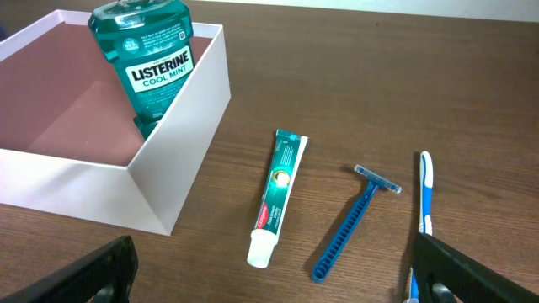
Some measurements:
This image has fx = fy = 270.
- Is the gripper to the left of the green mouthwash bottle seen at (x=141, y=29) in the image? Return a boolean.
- False
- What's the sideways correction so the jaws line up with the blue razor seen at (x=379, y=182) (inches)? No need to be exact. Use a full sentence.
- The side-to-side move that centers the gripper on the blue razor seen at (x=379, y=182) is 4 in to the right.
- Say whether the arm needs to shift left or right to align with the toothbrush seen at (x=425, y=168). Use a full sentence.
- To line up with the toothbrush seen at (x=425, y=168), the gripper must shift right.
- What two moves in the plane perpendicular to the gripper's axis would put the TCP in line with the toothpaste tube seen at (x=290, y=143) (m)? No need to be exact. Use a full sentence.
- In the gripper frame, pointing the fingers straight at the toothpaste tube seen at (x=290, y=143) calls for a shift of 0.02 m to the right and 0.04 m down.
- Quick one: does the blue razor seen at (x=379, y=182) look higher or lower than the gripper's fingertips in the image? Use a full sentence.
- The blue razor seen at (x=379, y=182) is higher in the image.
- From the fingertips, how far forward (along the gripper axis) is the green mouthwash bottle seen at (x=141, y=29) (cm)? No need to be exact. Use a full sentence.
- Only counting the approach direction, the green mouthwash bottle seen at (x=141, y=29) is forward of the fingertip plane by 15 cm.
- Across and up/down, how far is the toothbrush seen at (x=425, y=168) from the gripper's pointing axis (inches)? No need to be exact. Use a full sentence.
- In gripper coordinates, pointing the fingers straight at the toothbrush seen at (x=425, y=168) calls for a shift of 6 in to the right and 2 in down.
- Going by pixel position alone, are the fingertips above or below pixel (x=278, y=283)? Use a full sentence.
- In the photo, the fingertips are above pixel (x=278, y=283).
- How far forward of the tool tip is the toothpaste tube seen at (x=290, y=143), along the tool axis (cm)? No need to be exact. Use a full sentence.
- The approach-axis offset between the TCP and the toothpaste tube seen at (x=290, y=143) is 19 cm.
